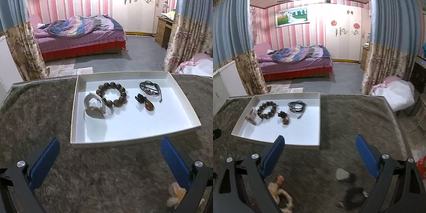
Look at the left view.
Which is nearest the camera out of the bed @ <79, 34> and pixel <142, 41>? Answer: bed @ <79, 34>
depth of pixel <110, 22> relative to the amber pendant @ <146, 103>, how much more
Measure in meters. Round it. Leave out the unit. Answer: 1.68
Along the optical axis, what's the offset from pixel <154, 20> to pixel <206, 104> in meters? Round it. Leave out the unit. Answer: -2.36
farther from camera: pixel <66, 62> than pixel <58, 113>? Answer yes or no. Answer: yes
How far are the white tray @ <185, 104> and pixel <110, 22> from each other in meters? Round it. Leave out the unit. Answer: 2.37
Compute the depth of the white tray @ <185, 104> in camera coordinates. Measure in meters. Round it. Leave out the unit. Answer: 0.32
